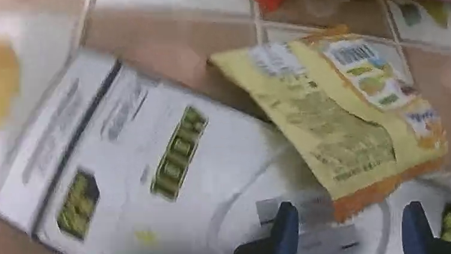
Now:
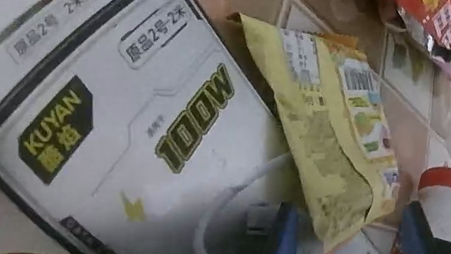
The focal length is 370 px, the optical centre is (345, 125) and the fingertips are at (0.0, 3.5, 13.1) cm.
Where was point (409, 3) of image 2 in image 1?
out of view
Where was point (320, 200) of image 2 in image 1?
[324, 161]
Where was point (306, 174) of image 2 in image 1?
[303, 145]
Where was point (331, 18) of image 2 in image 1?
[312, 19]
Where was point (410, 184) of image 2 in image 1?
out of view
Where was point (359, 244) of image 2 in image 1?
[427, 196]
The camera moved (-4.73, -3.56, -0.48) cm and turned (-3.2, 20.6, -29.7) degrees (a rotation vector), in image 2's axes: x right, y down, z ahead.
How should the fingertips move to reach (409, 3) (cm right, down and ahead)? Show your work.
Same point in image 1: out of view, so can't triangulate
Depth: about 19.7 cm
Right of the camera: about 3.6 cm
Down from the camera: about -6.8 cm
From the fingertips = (right, down, depth) - fingertips = (3.6, -6.8, 19.7) - (0.0, 3.5, 13.1) = (3.6, -10.3, 6.6) cm
Between the fingers? no
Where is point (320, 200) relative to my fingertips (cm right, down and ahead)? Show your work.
Same point in image 1: (324, 161)
Lens distortion: small
Without the rotation = (324, 161) rotated by (3.2, -20.6, 29.7) degrees = (176, 91)
Parallax in x = 176 - 320 = -144 px
Pixels from centre = 176 - 345 = -169 px
Depth = (focal length * move right - pixels from centre * move ahead) / parallax = (370 * (-4.73) - (-169) * (-0.48)) / (-144) = (-1750.1 - 81.12) / (-144) = -1831.22 / (-144) = 12.7 cm
Right of the camera = (x - centre x) * depth / focal length = (320 - 345) * 12.7 / 370 = -0.9 cm
Down from the camera = (y - centre y) * depth / focal length = (200 - 125) * 12.7 / 370 = 2.6 cm
From the fingertips = (right, down, depth) - fingertips = (-0.9, 2.6, 12.7) - (0.0, 3.5, 13.1) = (-0.9, -0.9, -0.4) cm
Between the fingers? yes
